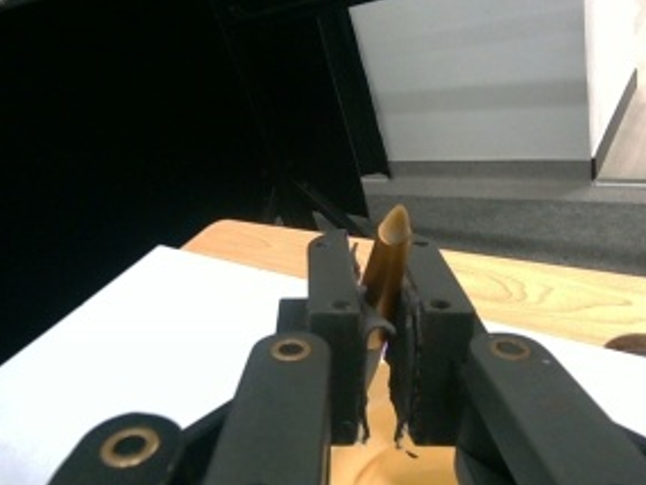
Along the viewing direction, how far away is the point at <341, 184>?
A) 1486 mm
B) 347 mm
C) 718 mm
A
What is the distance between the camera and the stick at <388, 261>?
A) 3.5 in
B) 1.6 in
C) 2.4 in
A
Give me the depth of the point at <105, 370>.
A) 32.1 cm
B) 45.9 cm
B
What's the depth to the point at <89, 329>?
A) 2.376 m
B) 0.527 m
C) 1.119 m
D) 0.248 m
B
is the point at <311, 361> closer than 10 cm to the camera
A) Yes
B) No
A
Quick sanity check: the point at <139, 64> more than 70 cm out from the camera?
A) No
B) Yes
B
